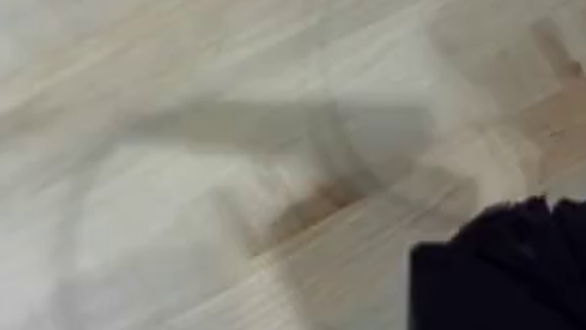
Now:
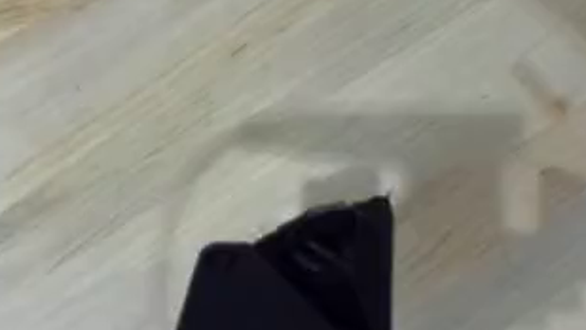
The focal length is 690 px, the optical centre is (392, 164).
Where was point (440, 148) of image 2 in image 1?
[458, 100]
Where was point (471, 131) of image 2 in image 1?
[489, 86]
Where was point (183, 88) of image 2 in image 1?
[196, 9]
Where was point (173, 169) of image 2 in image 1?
[179, 95]
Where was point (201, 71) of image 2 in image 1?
out of view
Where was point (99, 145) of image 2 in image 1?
[99, 60]
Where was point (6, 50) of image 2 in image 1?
out of view
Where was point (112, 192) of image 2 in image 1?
[111, 112]
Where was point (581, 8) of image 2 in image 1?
out of view
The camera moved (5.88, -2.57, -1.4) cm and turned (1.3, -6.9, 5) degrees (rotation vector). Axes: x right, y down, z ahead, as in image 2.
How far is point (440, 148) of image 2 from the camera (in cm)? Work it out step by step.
Match in image 1: (458, 100)
Lens distortion: small
With the camera's turn undone = (458, 100) rotated by (-1.3, 6.9, -5) degrees = (538, 105)
Parallax in x = 538 - 440 = 98 px
Pixels from centre = 538 - 392 = 146 px
Depth = (focal length * move right - pixels from centre * move ahead) / parallax = (690 * 5.88 - 146 * (-1.4)) / 98 = (4057.2 - (-204.4)) / 98 = 4261.6 / 98 = 43.5 cm
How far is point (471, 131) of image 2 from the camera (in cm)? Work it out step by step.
Match in image 1: (489, 86)
Lens distortion: small
With the camera's turn undone = (489, 86) rotated by (-1.3, 6.9, -5) degrees = (568, 88)
Parallax in x = 568 - 471 = 97 px
Pixels from centre = 568 - 392 = 176 px
Depth = (focal length * move right - pixels from centre * move ahead) / parallax = (690 * 5.88 - 176 * (-1.4)) / 97 = (4057.2 - (-246.4)) / 97 = 4303.6 / 97 = 44.4 cm
